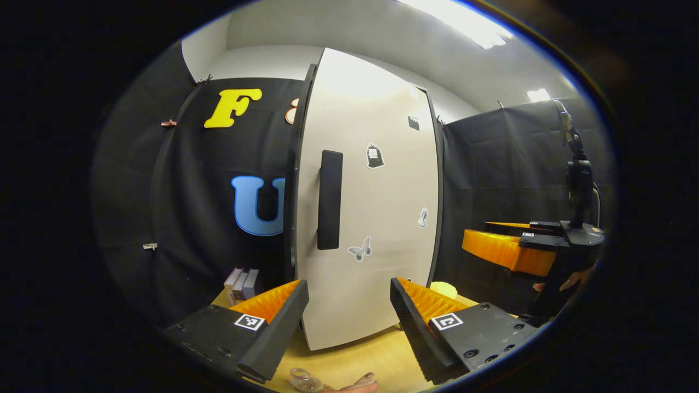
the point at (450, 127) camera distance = 47.4 in
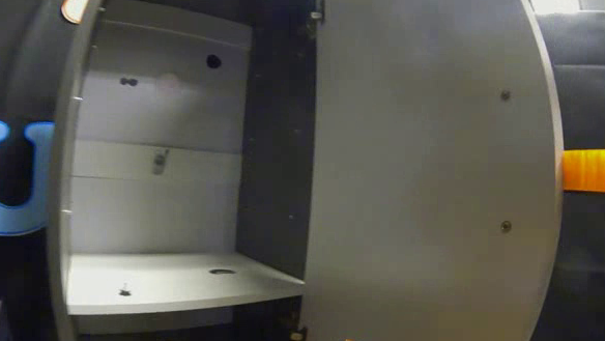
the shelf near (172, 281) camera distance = 17.3 in
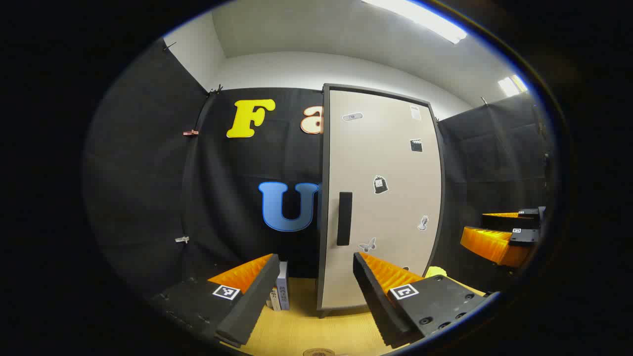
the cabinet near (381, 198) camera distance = 15.1 in
